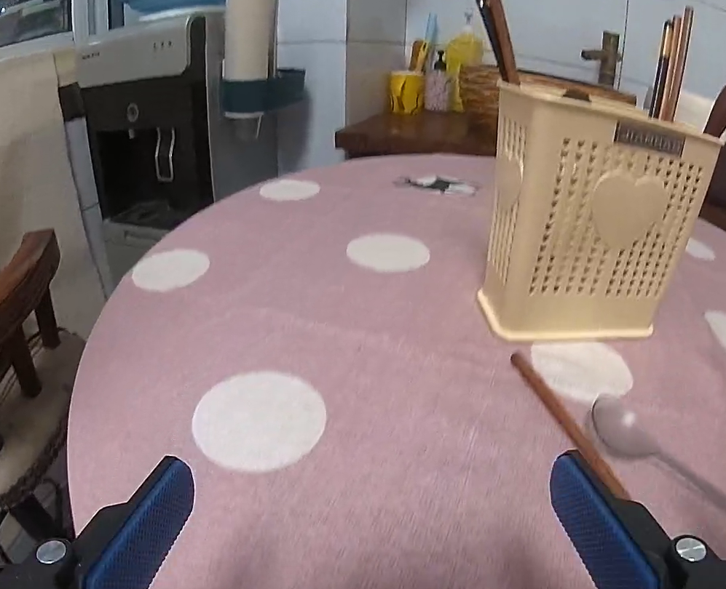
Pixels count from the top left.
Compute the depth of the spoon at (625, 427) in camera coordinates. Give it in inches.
8.2
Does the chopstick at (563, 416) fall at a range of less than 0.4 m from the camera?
yes
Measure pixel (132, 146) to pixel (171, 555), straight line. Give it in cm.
85.9
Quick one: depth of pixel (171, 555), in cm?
14.9
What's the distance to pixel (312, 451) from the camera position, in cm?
20.2
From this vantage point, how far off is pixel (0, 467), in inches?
11.5
